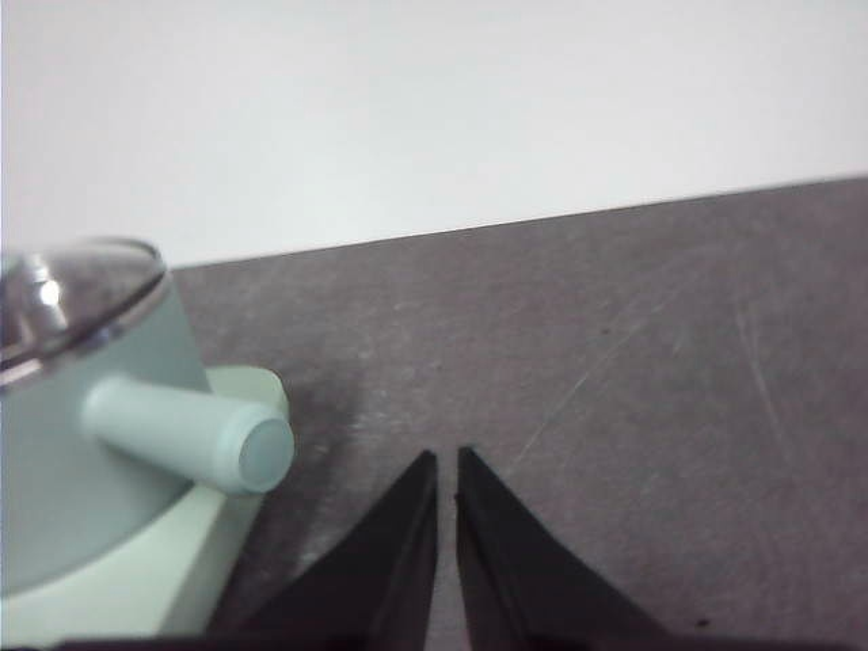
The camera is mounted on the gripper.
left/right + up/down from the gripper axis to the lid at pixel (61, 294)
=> left by 20.3 centimetres / down by 3.1 centimetres
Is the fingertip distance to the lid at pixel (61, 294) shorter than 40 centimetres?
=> yes
